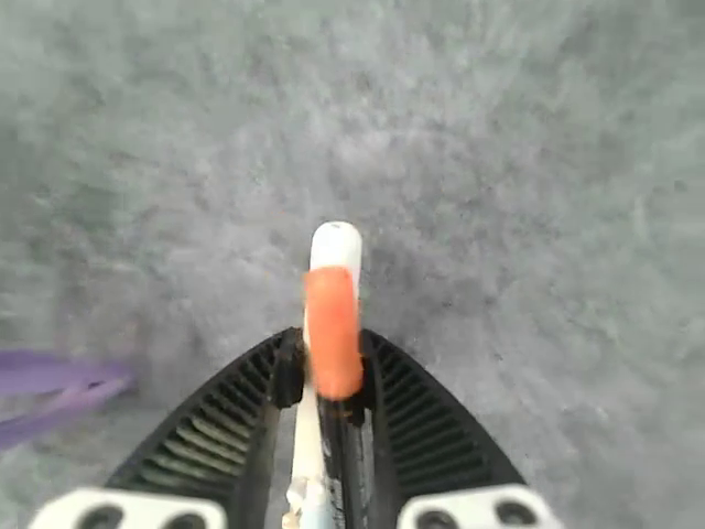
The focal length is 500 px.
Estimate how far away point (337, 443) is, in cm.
11.7
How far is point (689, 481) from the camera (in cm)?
13.5
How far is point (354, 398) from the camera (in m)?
0.115
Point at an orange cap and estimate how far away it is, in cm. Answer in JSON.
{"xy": [332, 302], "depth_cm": 11.4}
